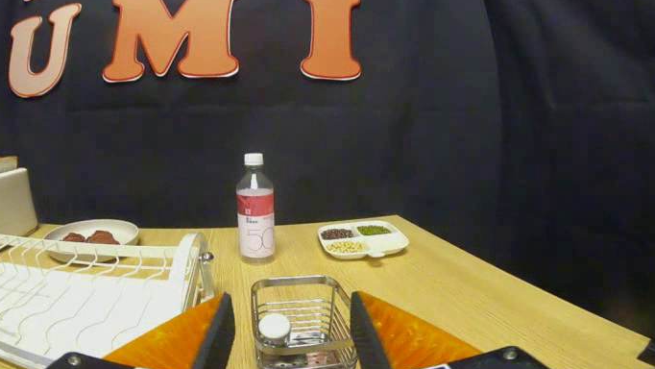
[INFO] point x=228, y=105 z distance from camera: 26.3 in
[INFO] viewer distance to the wooden counter @ x=482, y=291: 14.4 in
[INFO] camera-nearest of point x=498, y=244 and point x=243, y=5: Point x=243, y=5
[INFO] which nearer point x=494, y=34 vs point x=71, y=75: Point x=71, y=75
